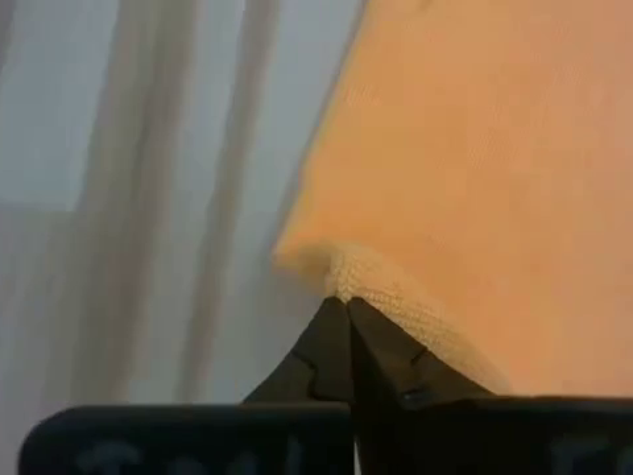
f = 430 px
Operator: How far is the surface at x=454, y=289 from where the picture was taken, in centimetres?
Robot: roughly 16.0 centimetres
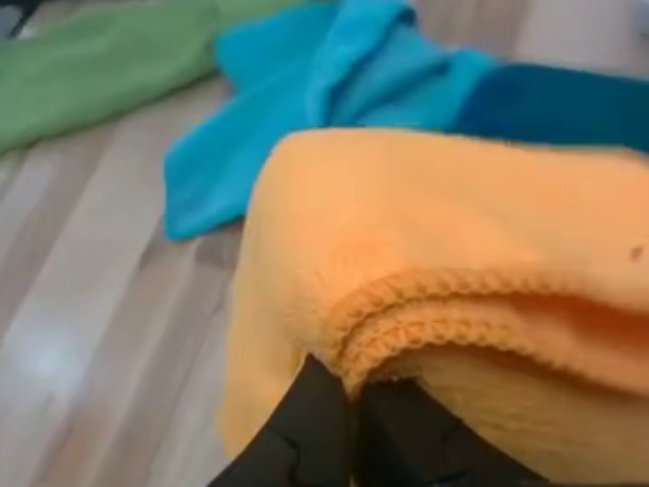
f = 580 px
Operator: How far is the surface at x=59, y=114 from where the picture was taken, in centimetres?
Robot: roughly 48.3 centimetres
